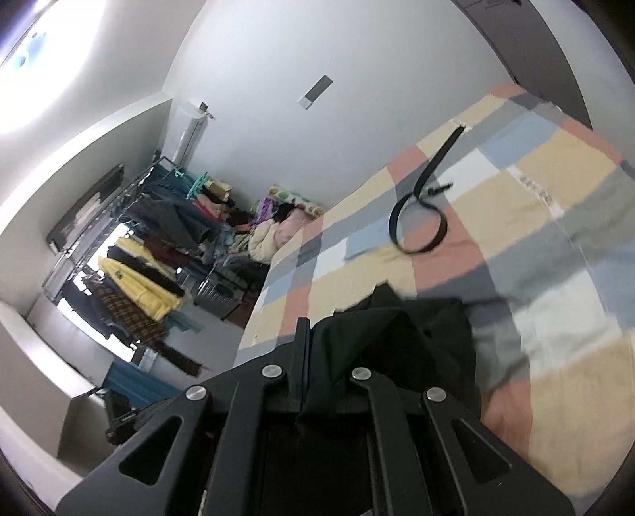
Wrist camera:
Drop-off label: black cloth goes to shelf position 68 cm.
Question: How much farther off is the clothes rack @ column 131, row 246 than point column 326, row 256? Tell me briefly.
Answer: By about 0.37 m.

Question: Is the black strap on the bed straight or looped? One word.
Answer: Looped

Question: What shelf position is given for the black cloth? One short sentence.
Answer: The black cloth goes to shelf position 68 cm.

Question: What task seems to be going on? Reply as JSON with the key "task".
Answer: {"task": "handling a black cloth item on a bed"}

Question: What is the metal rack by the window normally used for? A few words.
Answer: hanging and storing clothes

